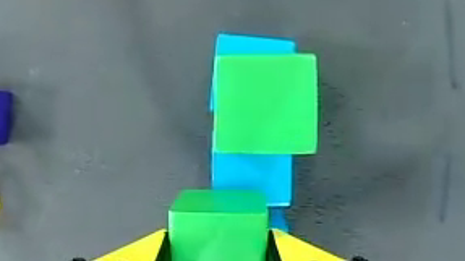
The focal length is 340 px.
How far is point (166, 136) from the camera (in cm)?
15.8
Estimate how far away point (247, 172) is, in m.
0.125
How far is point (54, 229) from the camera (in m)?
0.163
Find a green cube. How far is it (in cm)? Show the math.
Position in the image: (264, 89)
Edge pixels: (216, 103), (316, 103)
Apparent span = 316 - 216 = 100 px
True span: about 2.9 cm
Distance from the camera = focal length * true span / apparent span = 340 * 2.9 / 100 = 9.9 cm
